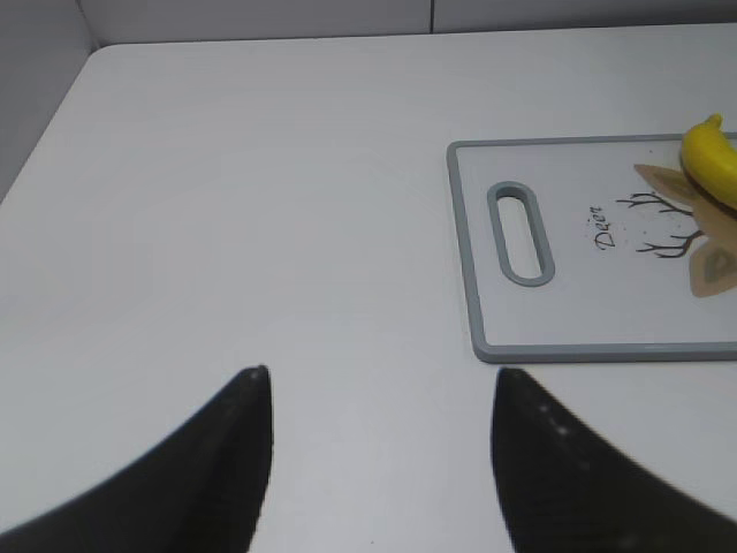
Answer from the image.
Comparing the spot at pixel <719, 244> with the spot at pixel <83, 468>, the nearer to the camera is the spot at pixel <83, 468>.
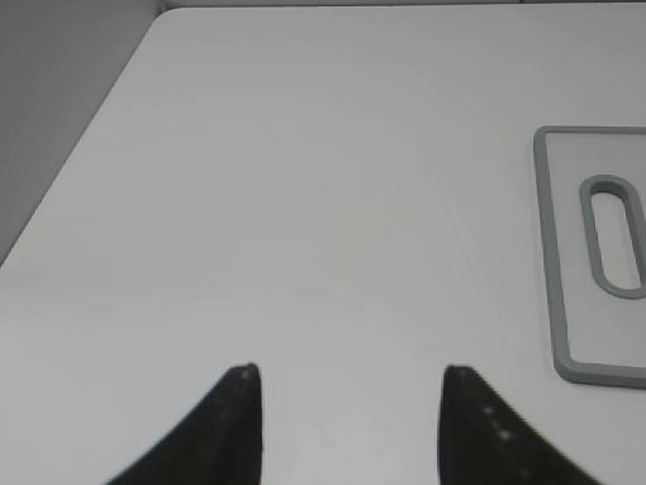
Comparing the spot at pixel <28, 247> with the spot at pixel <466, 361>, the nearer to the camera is the spot at pixel <466, 361>.
